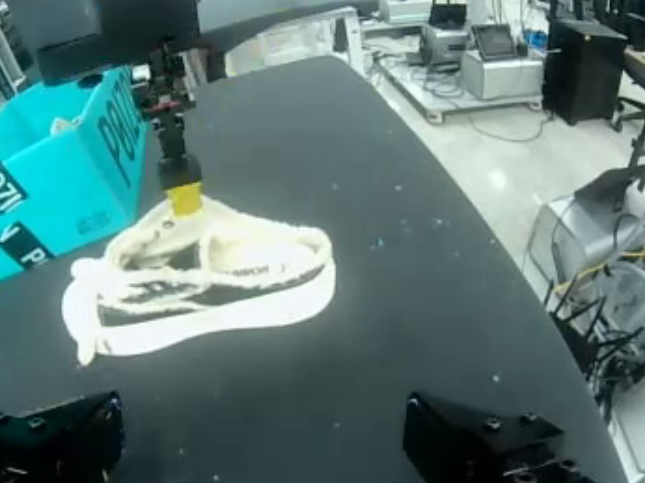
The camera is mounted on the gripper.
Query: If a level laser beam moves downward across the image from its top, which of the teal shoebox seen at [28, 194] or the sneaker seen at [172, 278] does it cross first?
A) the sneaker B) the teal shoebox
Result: B) the teal shoebox
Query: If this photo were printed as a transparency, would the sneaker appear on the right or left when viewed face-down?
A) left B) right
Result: B) right
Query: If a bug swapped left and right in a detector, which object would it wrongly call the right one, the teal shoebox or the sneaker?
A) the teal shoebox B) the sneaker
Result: A) the teal shoebox
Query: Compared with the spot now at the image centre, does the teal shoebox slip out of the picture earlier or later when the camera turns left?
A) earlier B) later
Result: B) later
